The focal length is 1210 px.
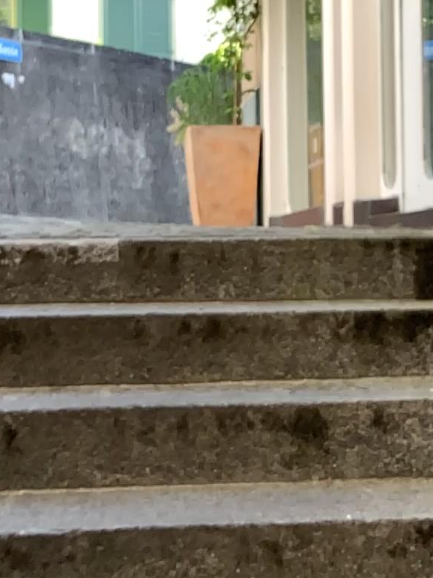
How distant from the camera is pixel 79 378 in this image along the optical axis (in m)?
2.61

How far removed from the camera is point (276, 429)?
250 cm

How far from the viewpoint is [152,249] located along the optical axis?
3.05m

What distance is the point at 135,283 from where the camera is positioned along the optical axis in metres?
2.95

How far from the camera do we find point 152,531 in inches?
86.7

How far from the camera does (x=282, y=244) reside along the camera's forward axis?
121 inches

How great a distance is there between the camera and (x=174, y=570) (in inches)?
85.6

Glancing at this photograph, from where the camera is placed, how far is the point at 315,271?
3.00 metres

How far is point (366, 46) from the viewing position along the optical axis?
178 inches
